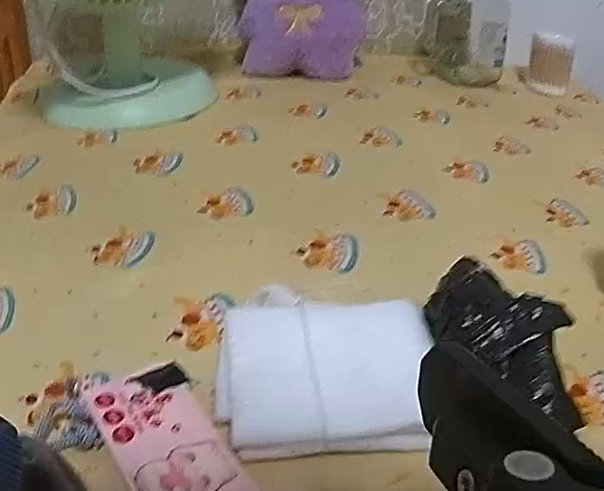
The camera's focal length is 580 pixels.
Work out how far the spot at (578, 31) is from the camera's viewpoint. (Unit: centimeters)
About 72.2cm.
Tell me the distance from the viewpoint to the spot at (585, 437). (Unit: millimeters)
Roughly 219mm.
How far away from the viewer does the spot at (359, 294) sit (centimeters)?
Somewhere near 29.7cm.
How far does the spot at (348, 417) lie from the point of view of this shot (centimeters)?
Roughly 20.7cm.
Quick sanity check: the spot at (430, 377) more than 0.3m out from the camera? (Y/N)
N.
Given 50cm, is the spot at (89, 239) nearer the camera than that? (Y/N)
Y.
